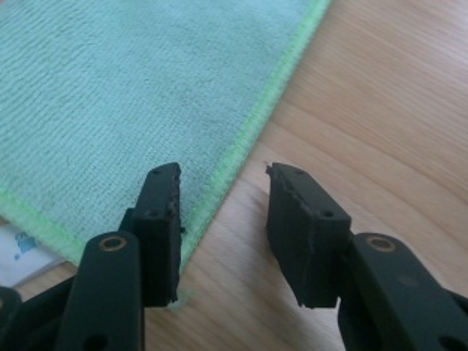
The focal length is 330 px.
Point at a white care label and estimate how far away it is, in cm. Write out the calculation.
Location: (14, 253)
Endpoints: (9, 224), (33, 277)
Span in the image = sqrt((33 - 9)^2 + (277 - 224)^2) = 58 px
Physical span: about 2.0 cm
Depth = focal length * physical span / span in the image = 330 * 2.0 / 58 = 11.4 cm
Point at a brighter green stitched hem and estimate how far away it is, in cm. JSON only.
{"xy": [269, 97], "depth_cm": 12.1}
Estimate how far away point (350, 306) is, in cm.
6.5
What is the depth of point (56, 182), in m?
0.102
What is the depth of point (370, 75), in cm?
13.5
